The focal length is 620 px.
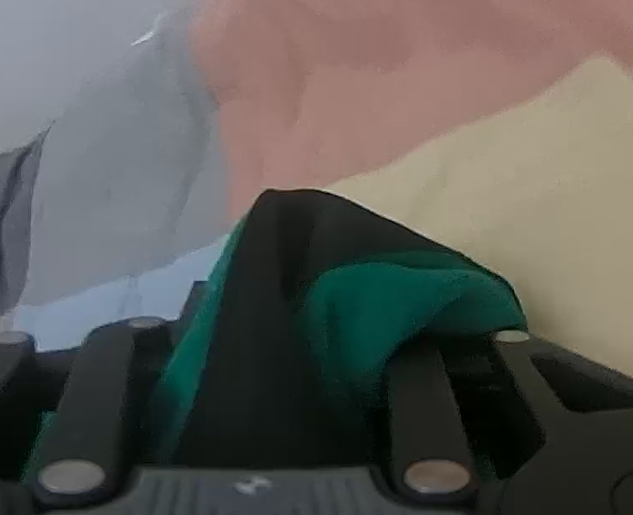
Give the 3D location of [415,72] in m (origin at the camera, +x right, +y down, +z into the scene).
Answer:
(0.036, -0.064, 0.213)

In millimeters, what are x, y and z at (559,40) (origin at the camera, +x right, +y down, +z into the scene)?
(79, -66, 179)

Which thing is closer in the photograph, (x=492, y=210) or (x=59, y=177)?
(x=492, y=210)

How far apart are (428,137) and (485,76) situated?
1.10 inches

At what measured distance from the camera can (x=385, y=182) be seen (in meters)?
0.198

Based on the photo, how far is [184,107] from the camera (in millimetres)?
288

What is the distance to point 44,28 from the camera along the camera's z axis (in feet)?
4.413

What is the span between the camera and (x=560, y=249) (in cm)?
15.2

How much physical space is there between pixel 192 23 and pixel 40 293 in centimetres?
16.2

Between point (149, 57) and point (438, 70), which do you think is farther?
point (149, 57)

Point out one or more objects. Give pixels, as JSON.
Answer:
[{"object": "garment", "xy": [381, 302]}]

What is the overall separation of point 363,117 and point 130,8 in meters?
1.314

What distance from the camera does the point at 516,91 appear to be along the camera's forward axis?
18.2 centimetres

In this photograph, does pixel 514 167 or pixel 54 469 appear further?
pixel 514 167

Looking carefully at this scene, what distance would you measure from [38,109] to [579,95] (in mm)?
1618

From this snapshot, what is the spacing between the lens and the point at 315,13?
24.6cm

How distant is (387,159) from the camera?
0.202 m

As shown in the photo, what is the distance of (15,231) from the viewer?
0.367 meters
